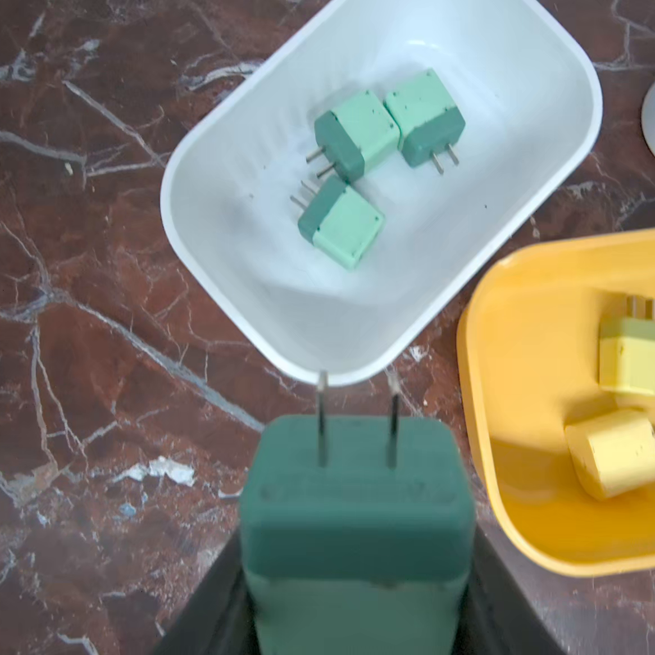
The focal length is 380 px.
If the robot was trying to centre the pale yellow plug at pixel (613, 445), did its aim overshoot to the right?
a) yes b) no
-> b)
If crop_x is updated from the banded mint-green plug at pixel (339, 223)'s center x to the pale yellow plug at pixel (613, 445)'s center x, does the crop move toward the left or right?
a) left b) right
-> b)
